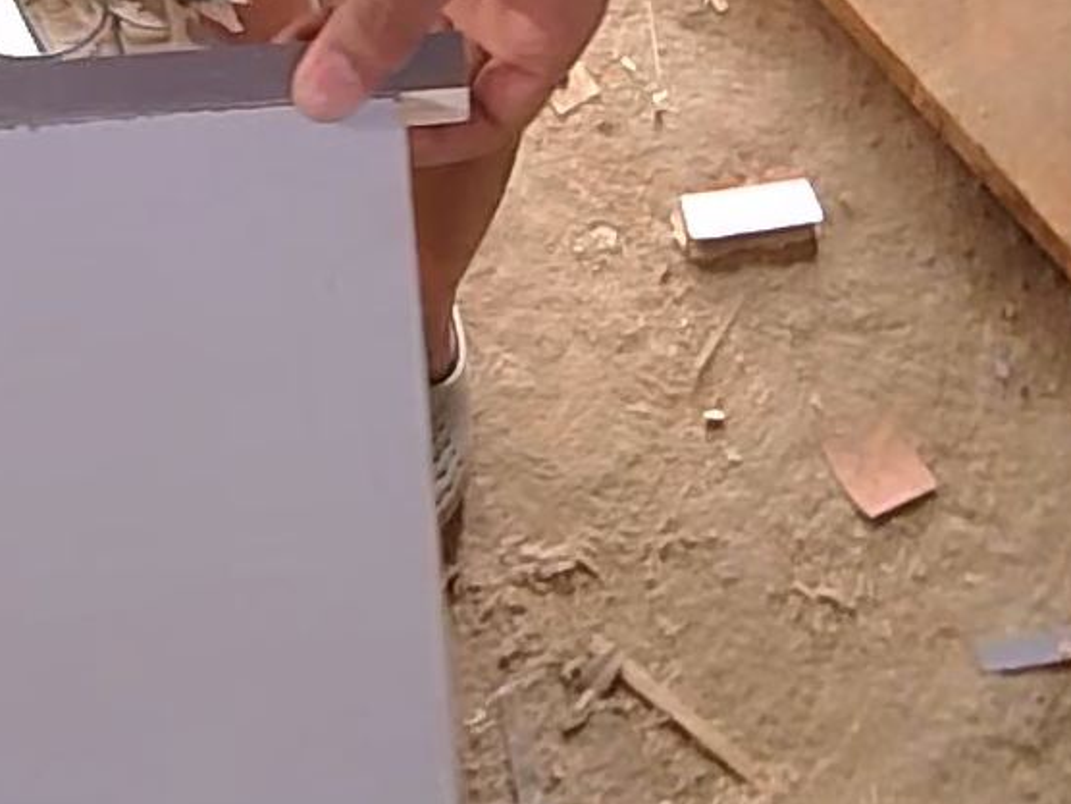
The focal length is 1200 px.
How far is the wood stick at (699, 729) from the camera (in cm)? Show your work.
Edges: (616, 664), (763, 786)
Actual size ≈ 17.9 cm
Size in pixels = √((763 - 616)² + (786 - 664)²) = 191 px
Depth = focal length × actual size / size in pixels = 1200 × 17.9 / 191 = 112.5 cm
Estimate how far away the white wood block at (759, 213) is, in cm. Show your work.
Edges: (679, 218), (820, 200)
Actual size ≈ 15.4 cm
Size in pixels = √((820 - 679)² + (218 - 200)²) = 142 px
Depth = focal length × actual size / size in pixels = 1200 × 15.4 / 142 = 130.1 cm
